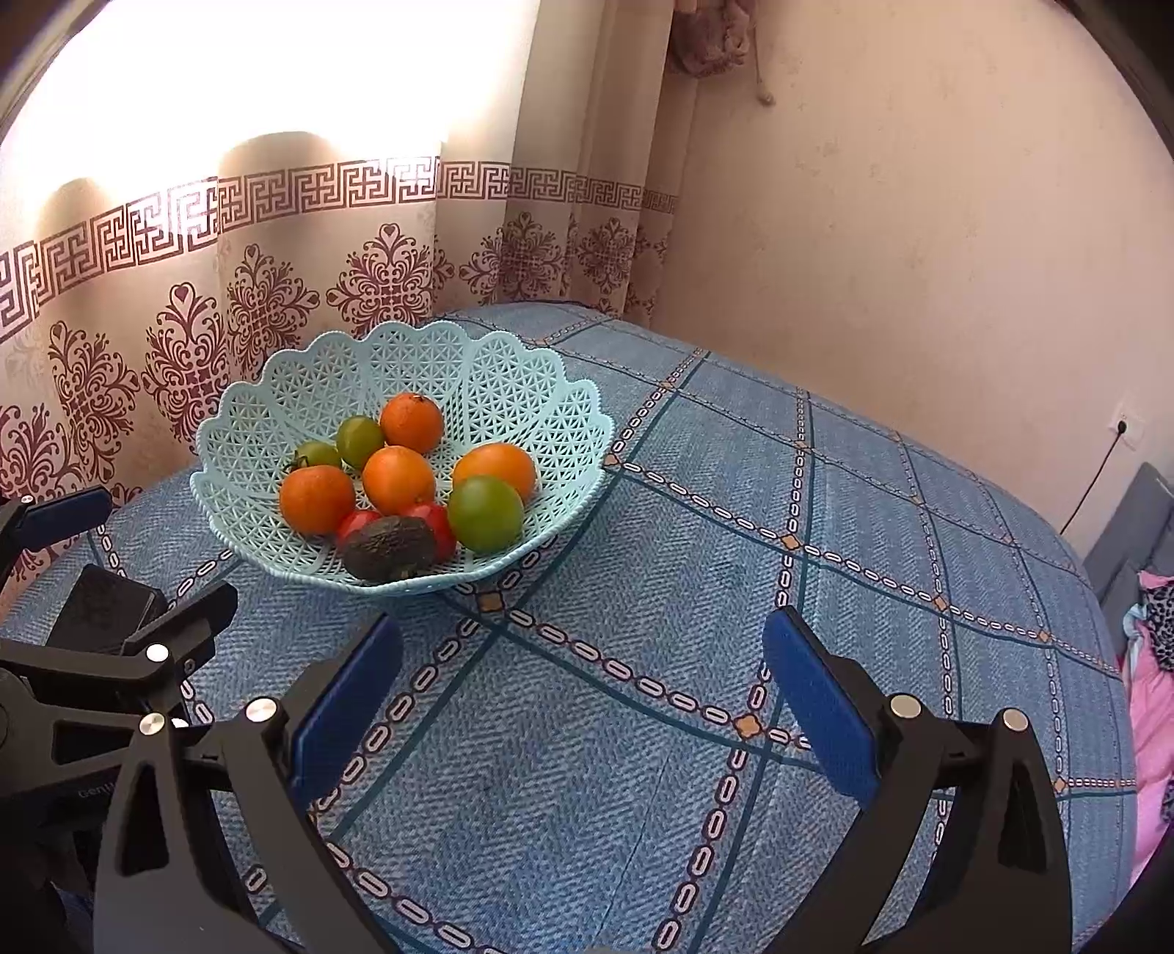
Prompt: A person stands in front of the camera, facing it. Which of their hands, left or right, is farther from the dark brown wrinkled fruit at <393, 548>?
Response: left

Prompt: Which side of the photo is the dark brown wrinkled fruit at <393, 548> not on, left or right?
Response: right

